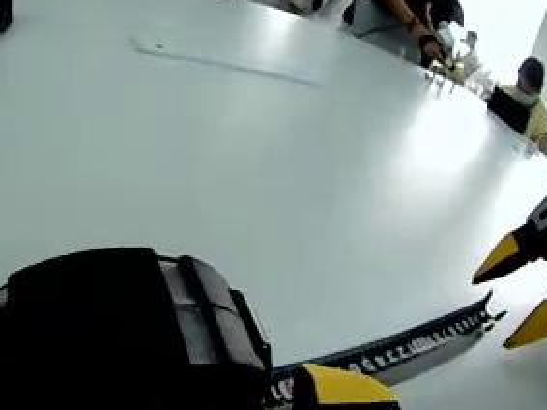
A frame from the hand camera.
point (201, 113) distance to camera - 14.6 inches
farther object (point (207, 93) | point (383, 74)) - Point (383, 74)
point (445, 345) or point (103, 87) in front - Point (445, 345)
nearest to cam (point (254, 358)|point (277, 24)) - Point (254, 358)
